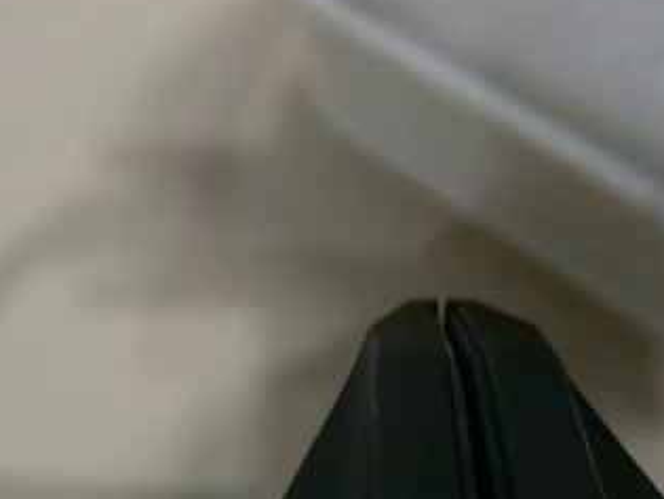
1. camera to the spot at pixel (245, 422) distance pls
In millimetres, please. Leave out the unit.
108
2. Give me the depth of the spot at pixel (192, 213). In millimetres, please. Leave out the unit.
124
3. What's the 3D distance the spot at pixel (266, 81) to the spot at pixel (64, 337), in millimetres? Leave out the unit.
49
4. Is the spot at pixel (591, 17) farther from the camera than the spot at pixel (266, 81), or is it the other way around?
spot at pixel (266, 81)
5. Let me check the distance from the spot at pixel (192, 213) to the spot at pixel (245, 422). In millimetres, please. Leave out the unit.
33
